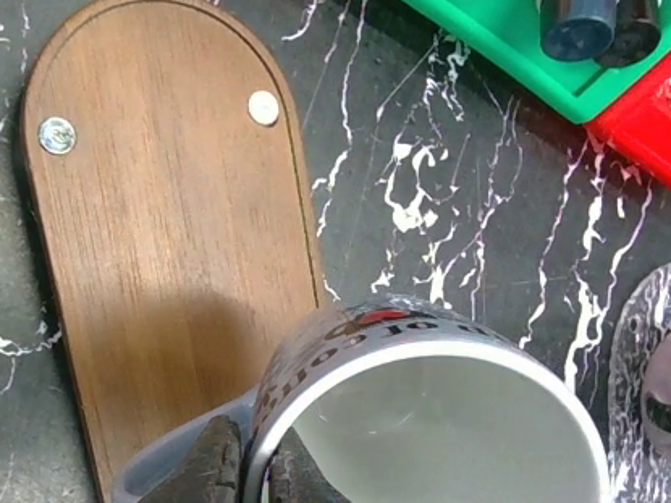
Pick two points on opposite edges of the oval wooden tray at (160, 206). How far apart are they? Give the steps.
True size ≈ 9.9 cm
Opposite edges: (50, 268), (310, 211)
Apparent size = √((310 − 50)² + (268 − 211)²) = 266 px
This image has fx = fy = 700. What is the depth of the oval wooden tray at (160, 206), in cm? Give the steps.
Depth = focal length × true size / apparent size = 700 × 9.9 / 266 = 26.1 cm
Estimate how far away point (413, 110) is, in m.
0.316
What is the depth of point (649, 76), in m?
0.303
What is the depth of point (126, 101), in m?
0.236
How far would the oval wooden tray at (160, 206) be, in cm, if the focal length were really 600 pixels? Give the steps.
Depth = focal length × true size / apparent size = 600 × 9.9 / 266 = 22.3 cm
